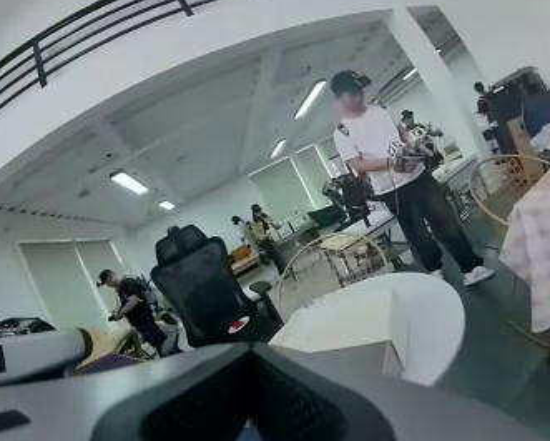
<question>Roughly how far is the point at <143, 230> from the point at <431, 292> in the actual scene, in m? Format: JSON</question>
<answer>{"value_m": 4.83}</answer>
<question>Roughly how far is the point at <83, 182> from the point at <273, 228> in the actual scene, in m? Format: JSON</question>
<answer>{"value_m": 3.06}</answer>
<question>Roughly how far is the point at <130, 27> from the point at <253, 147> in the actual scene, in m? Format: JSON</question>
<answer>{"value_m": 3.08}</answer>
<question>Tell me: the point at <431, 292> or the point at <143, 230>, which is nearer the camera? Format: JSON</question>
<answer>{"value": "point at <431, 292>"}</answer>
<question>Distance of the point at <253, 147> from the lens, in m? Format: JSON</question>
<answer>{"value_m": 4.74}</answer>
<question>Which of these two is further from the camera: the point at <193, 105>, the point at <273, 228>? Format: JSON</question>
<answer>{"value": "point at <273, 228>"}</answer>
<question>Depth to the point at <83, 182>, please. Answer in m. Format: JSON</question>
<answer>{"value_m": 3.02}</answer>
<question>Camera distance of the point at <130, 27>, in m? Format: JSON</question>
<answer>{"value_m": 1.85}</answer>
